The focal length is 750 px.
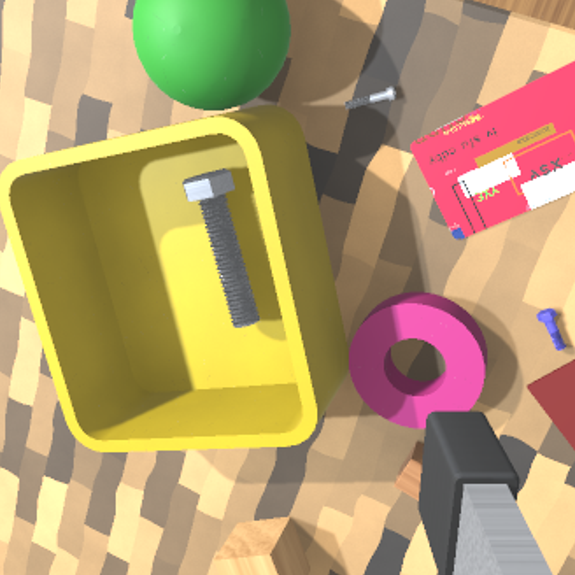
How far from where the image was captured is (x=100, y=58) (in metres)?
0.407

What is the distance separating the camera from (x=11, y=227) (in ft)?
1.249

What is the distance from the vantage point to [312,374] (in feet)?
1.167

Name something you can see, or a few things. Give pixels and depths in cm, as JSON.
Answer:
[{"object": "bin", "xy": [162, 288], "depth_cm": 43.5}, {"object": "ball", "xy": [211, 27], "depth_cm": 31.0}, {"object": "bolt", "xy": [372, 99], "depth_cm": 36.3}, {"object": "card", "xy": [521, 151], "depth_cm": 35.3}]

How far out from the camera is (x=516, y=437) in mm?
397

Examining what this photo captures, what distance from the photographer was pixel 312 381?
355mm

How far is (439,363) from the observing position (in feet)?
1.308

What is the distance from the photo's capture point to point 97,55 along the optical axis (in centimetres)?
40.7
